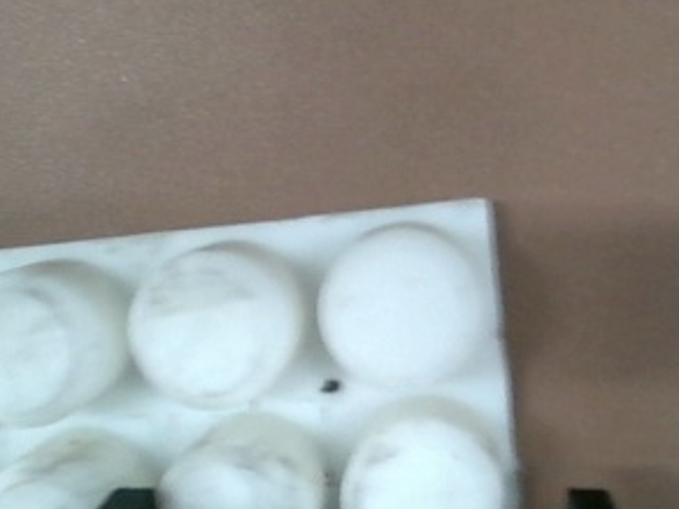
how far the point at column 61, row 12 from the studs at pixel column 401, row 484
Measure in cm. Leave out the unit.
10.6
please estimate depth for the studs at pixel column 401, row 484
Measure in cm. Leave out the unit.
15.7
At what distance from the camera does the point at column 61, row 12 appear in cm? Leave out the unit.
17.1
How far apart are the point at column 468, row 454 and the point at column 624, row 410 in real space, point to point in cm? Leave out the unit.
3.3
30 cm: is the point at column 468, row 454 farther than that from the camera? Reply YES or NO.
NO.
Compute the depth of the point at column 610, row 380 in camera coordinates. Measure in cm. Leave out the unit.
16.5
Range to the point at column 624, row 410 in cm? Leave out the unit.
16.6
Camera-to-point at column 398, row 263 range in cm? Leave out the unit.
15.2
